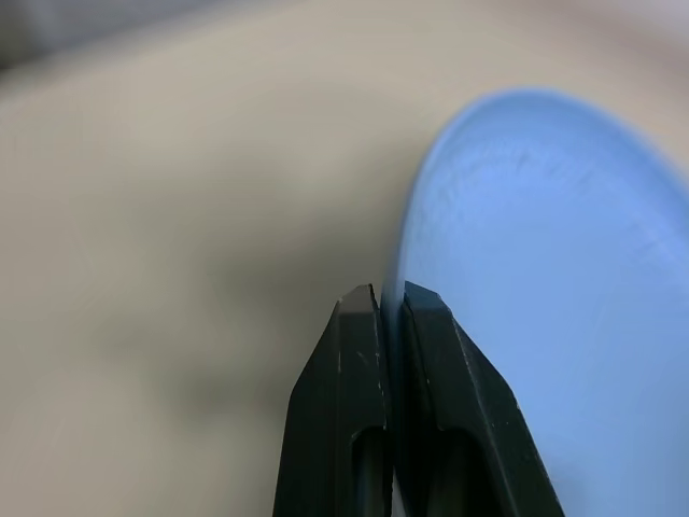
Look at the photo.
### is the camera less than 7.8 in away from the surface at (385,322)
yep

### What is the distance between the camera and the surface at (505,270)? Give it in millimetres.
The depth is 146 mm.

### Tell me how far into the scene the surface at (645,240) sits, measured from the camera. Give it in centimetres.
The surface at (645,240) sits about 18.5 cm away.

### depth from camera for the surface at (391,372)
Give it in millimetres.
It's 81 mm away.

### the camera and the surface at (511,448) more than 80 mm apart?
nope

